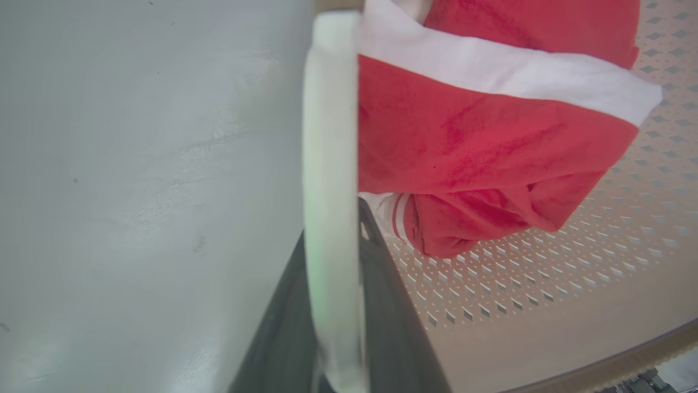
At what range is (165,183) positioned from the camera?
9.36 inches

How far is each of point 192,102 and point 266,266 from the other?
0.175m

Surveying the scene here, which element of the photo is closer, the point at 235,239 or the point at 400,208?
the point at 400,208

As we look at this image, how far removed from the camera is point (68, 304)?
0.285 meters

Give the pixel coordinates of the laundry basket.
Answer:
[545,295]

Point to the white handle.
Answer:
[329, 136]

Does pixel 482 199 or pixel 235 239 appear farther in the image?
pixel 235 239

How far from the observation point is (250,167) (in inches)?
9.45

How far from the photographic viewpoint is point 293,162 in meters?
0.243

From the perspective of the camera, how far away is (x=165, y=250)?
267 mm

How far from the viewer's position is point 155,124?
21.9 centimetres

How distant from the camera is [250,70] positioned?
0.214m

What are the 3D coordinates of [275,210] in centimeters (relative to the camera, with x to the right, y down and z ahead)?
(-7.0, 2.2, 26.0)

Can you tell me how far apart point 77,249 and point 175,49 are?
22.7 cm

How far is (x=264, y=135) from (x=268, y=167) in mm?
30

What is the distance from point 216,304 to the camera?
304 mm

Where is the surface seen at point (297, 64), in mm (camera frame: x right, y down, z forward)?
(-40, -100, 214)

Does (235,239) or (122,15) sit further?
(235,239)

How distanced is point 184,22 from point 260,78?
68mm
